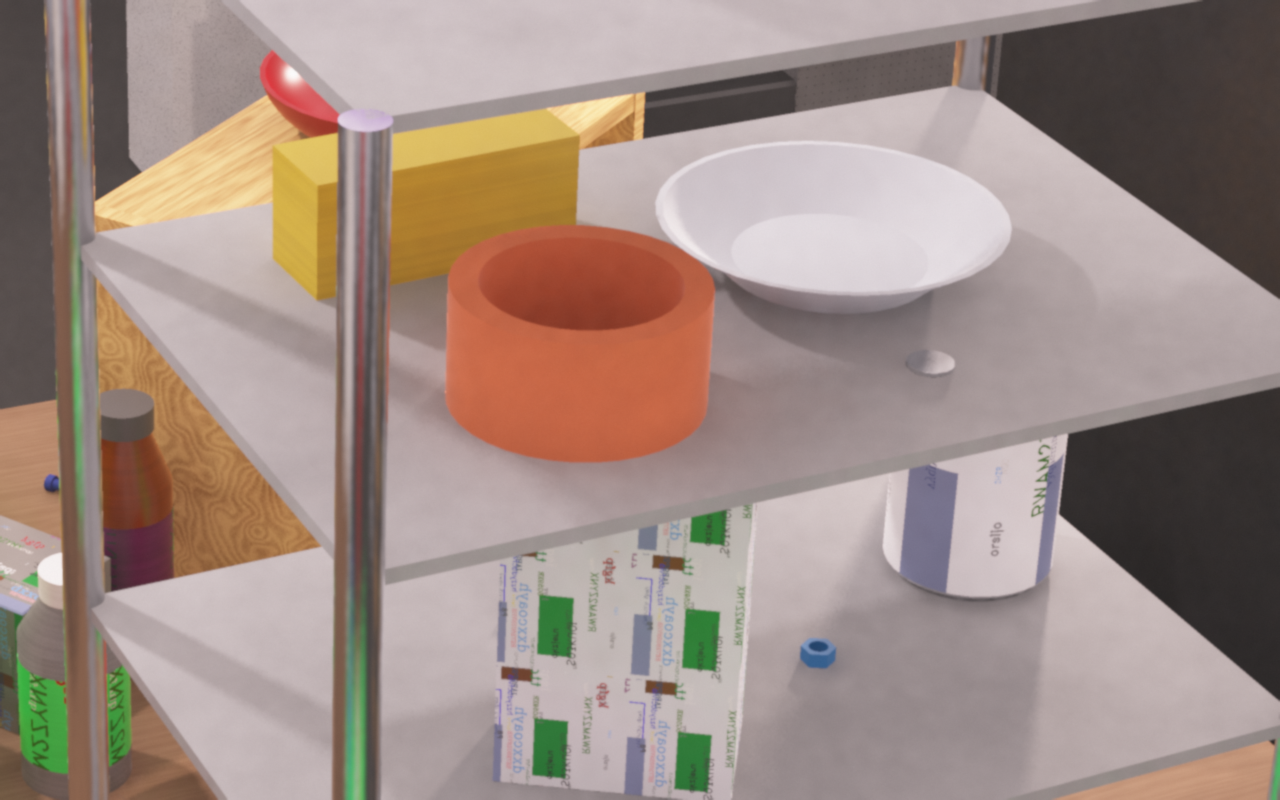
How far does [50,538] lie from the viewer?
1.800m

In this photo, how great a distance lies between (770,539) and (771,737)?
0.157m

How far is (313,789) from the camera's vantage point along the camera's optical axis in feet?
4.719

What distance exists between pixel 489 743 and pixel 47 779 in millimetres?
335

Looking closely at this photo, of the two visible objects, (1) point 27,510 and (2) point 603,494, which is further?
(1) point 27,510

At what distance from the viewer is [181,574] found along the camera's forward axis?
1882mm

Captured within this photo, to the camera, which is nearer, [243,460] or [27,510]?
[243,460]

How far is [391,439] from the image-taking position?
1.340 m

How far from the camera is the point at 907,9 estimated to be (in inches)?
50.39

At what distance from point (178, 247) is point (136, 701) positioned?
0.399 m

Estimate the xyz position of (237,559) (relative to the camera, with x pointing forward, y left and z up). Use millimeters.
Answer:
(1860, 203, -80)

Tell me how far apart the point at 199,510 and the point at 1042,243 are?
53.3 cm

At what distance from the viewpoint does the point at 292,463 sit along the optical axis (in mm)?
1321

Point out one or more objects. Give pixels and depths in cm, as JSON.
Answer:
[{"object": "plate", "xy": [833, 223], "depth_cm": 150.9}]

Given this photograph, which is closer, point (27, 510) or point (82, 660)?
point (82, 660)

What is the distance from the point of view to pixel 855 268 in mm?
1473

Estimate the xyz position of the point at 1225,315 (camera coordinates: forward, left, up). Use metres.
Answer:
(1.461, -0.232, 0.033)

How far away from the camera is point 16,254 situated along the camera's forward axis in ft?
13.376
